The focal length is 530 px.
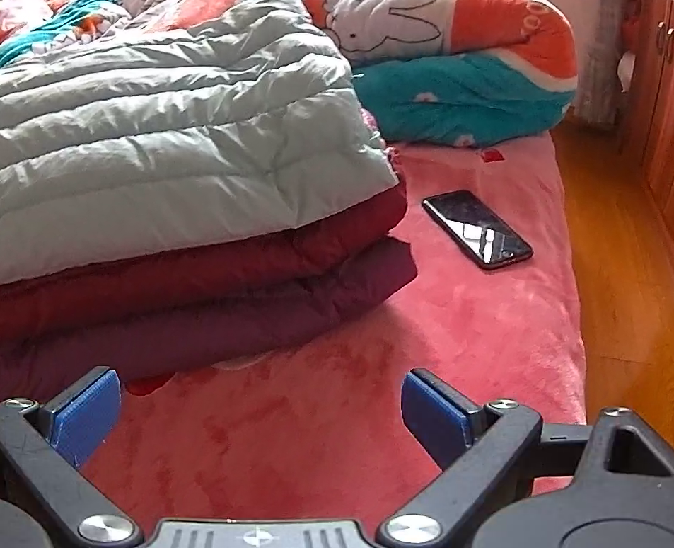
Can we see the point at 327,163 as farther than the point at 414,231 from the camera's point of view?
No

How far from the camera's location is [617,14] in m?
1.732

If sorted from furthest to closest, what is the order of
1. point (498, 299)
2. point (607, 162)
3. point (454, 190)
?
point (607, 162) → point (454, 190) → point (498, 299)

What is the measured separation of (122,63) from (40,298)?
21.0 centimetres

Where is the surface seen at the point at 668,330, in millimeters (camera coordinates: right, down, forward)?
(978, 164, 1311)

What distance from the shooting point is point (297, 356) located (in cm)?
49.9

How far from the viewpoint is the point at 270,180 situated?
1.183 feet

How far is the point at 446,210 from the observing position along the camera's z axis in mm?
718

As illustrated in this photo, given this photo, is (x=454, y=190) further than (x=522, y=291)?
Yes

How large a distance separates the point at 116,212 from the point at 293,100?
14.9cm

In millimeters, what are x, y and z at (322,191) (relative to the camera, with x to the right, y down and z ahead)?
(-10, -58, 367)

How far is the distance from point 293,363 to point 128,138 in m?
0.260

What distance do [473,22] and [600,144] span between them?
5.585ft

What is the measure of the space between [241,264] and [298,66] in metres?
0.157

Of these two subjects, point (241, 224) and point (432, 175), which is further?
point (432, 175)

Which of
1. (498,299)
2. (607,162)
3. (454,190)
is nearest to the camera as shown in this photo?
(498,299)

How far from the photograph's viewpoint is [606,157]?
2.087m

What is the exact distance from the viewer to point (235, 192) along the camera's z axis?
0.349 metres

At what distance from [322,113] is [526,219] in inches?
18.94

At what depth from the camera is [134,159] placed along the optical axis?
0.324 meters

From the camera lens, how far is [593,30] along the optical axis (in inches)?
71.74

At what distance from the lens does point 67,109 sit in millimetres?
350

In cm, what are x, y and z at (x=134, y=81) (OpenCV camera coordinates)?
(-15.9, -15.4, 37.5)
